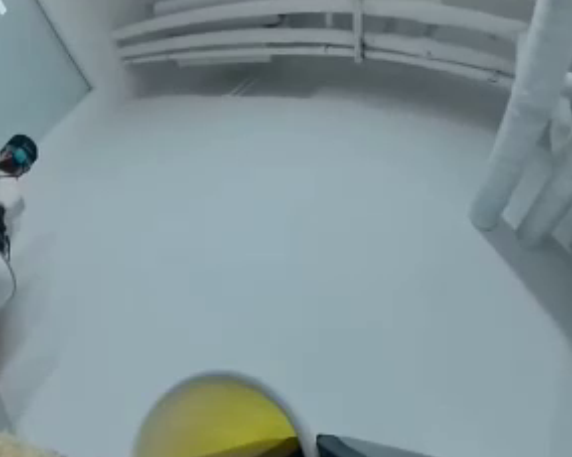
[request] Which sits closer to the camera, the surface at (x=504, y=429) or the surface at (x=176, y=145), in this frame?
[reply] surface at (x=504, y=429)
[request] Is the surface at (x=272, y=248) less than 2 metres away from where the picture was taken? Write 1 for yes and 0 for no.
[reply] 1
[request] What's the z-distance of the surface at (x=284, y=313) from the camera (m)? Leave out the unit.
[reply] 1.03
